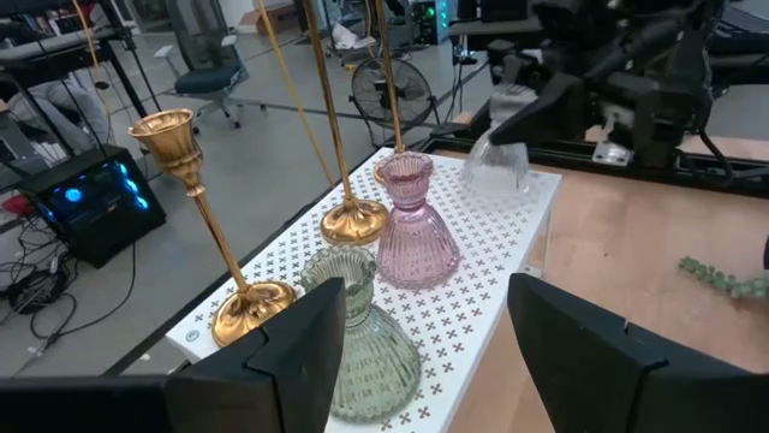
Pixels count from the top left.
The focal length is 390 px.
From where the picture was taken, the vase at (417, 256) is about 11.4 inches away.
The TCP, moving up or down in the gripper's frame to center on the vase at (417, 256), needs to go 2.7 inches down.
